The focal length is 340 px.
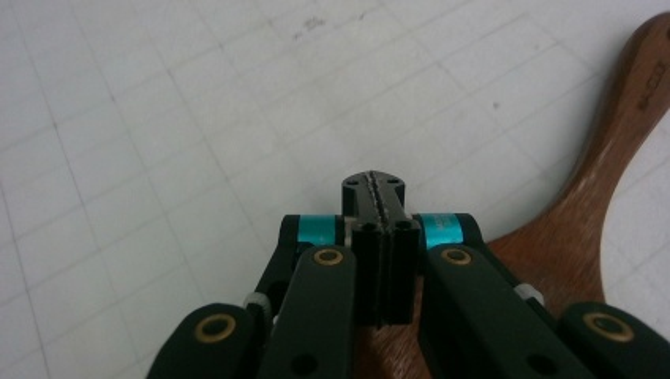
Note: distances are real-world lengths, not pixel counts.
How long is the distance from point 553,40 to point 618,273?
0.311 feet

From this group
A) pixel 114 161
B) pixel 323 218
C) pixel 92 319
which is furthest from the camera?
pixel 114 161

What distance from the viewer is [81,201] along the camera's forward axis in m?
0.121

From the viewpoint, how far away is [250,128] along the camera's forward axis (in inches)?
5.11

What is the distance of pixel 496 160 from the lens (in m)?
0.121

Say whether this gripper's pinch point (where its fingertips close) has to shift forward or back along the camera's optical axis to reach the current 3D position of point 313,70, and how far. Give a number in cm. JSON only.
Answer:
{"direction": "forward", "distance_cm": 2.6}

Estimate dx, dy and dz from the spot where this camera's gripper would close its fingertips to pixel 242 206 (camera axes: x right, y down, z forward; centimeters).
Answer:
(-4.1, -0.1, 0.6)

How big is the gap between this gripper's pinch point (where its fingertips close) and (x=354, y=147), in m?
0.025

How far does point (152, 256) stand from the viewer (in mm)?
113

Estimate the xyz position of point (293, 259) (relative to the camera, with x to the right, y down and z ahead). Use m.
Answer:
(-0.010, 0.016, 0.079)

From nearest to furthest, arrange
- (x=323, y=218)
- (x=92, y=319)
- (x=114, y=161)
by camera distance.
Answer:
(x=323, y=218)
(x=92, y=319)
(x=114, y=161)

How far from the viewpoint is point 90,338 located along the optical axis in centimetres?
10.4

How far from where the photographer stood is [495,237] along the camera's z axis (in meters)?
0.098

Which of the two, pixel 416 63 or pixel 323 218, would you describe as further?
pixel 416 63

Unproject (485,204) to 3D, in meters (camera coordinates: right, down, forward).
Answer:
(0.051, 0.005, 0.115)

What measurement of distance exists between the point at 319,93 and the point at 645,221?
4.70 inches

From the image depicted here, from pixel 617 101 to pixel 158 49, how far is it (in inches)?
6.75

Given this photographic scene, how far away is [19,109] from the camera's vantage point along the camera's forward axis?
0.452 ft

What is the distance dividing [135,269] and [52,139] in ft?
0.217

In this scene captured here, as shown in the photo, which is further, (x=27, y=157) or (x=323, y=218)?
(x=27, y=157)

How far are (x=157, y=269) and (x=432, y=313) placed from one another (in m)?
0.088

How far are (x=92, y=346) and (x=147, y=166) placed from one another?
2.38 inches

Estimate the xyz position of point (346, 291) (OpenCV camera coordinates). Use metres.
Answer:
(0.002, 0.018, 0.059)

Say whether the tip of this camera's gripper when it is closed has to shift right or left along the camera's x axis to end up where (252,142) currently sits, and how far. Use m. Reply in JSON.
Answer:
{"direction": "left", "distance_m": 0.040}

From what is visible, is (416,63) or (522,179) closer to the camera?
(522,179)

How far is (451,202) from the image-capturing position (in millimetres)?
116

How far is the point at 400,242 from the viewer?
7.4 centimetres
